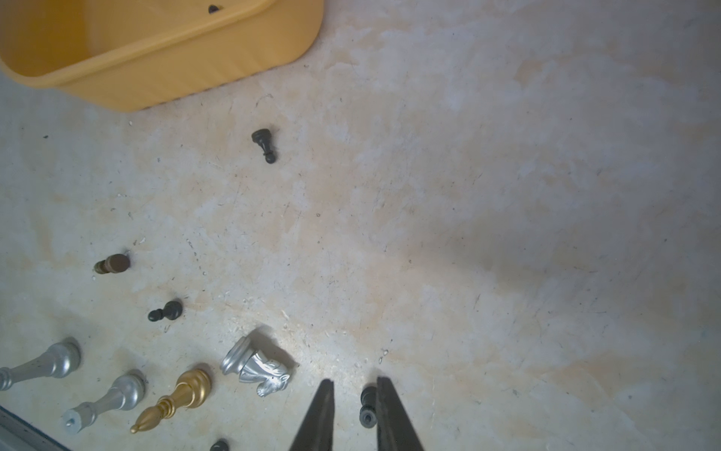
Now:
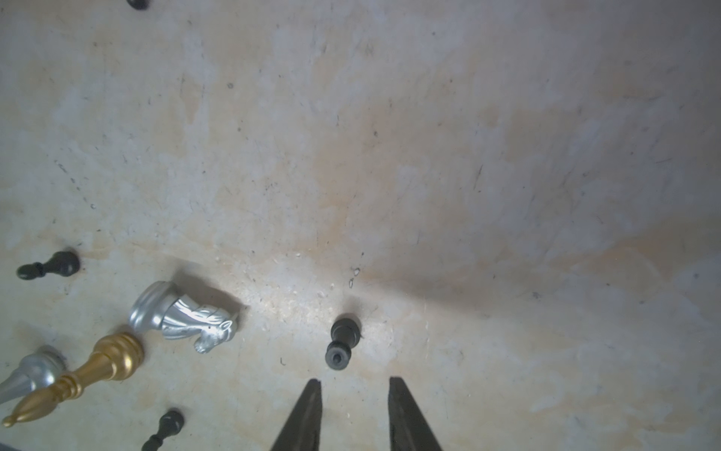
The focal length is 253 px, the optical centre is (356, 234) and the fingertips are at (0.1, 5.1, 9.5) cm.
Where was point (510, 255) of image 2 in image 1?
[497, 359]
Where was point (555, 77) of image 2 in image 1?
[530, 248]
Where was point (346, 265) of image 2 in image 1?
[379, 346]
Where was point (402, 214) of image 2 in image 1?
[422, 317]
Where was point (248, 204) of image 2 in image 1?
[315, 291]
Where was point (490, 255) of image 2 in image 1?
[483, 357]
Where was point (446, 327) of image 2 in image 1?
[448, 406]
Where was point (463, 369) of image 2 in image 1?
[459, 442]
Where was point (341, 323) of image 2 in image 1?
[369, 390]
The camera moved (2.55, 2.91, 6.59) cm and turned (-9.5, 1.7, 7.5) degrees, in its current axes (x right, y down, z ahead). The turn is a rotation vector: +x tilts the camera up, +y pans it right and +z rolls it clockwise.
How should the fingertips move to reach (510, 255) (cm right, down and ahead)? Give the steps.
Same point in image 1: (497, 359)
Lens distortion: small, but non-square pixels can throw off triangulation
Depth ≈ 12.9 cm
Right of the camera ≈ 7.9 cm
Down from the camera ≈ 0.9 cm
Offset = (right, down, depth) − fingertips = (7.9, 0.9, 12.9) − (0.1, 5.1, 9.5) = (7.8, -4.2, 3.4) cm
Would the fingertips close on that exact spot? no
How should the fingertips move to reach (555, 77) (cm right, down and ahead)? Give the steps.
Same point in image 1: (530, 248)
Lens distortion: small, but non-square pixels can throw off triangulation
Depth ≈ 11.3 cm
Right of the camera ≈ 8.9 cm
Down from the camera ≈ -6.6 cm
Offset = (right, down, depth) − fingertips = (8.9, -6.6, 11.3) − (0.1, 5.1, 9.5) = (8.8, -11.7, 1.8) cm
Would the fingertips close on that exact spot? no
